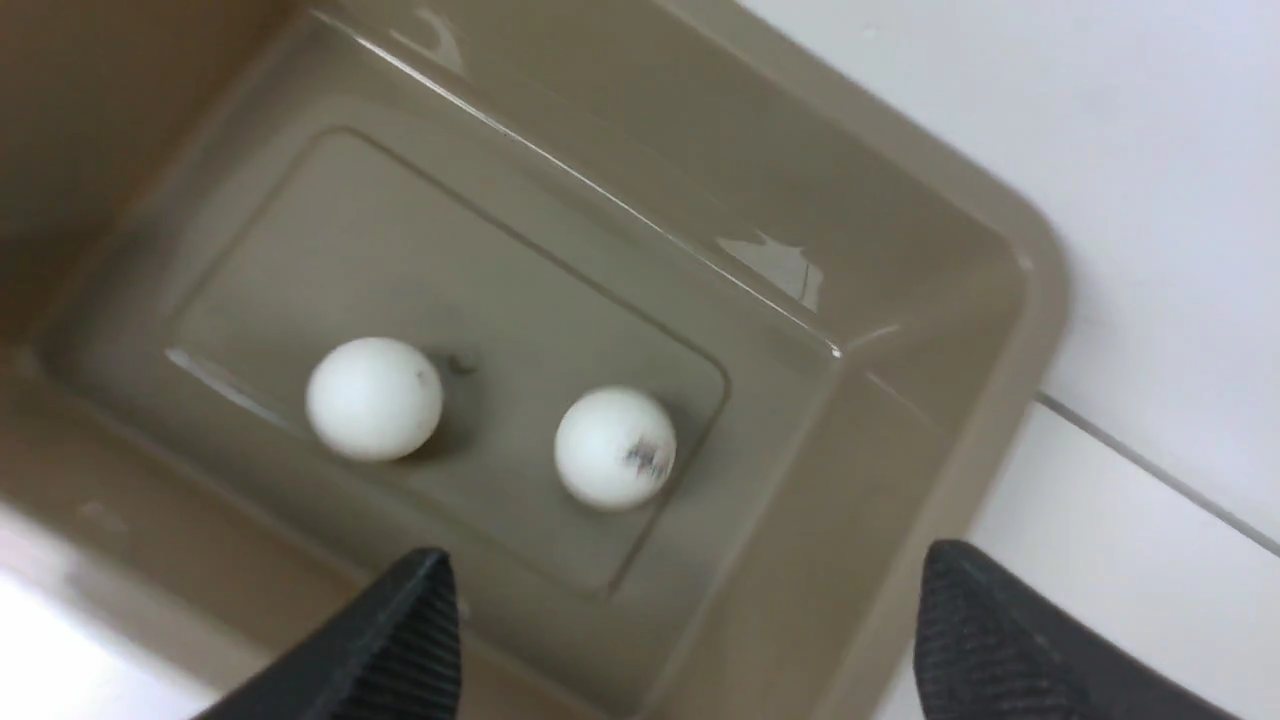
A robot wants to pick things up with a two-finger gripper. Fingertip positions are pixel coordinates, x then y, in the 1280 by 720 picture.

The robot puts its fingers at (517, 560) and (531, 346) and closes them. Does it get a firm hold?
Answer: No

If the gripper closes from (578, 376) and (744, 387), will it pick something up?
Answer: No

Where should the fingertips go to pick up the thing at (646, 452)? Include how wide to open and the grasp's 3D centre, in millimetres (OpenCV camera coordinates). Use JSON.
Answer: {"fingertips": [[499, 440], [719, 460]], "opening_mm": 80, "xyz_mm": [-17, 27, 325]}

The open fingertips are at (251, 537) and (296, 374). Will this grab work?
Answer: No

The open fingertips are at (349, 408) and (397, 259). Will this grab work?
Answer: No

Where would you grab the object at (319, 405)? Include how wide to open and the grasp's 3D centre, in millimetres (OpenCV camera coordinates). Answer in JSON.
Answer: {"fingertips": [[298, 458], [458, 353]], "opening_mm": 63, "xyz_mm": [-96, 10, 314]}

